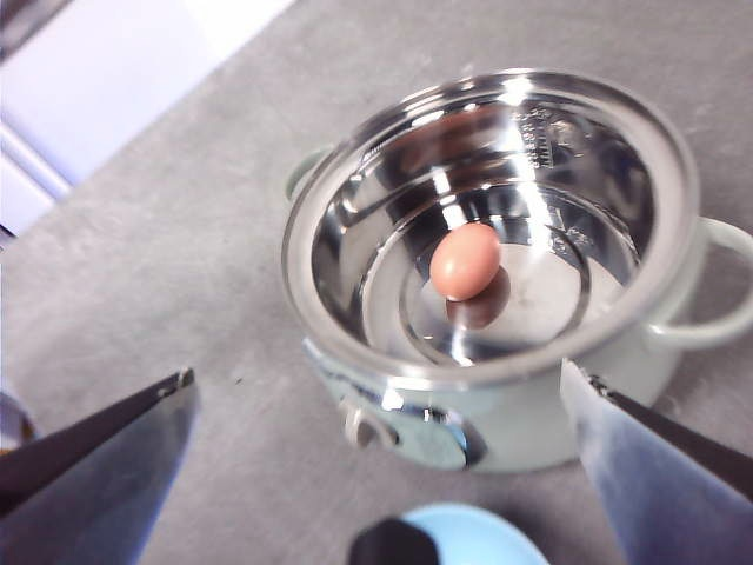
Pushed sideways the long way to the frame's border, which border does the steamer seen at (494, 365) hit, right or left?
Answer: left
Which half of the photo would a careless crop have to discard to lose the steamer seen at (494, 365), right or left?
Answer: right
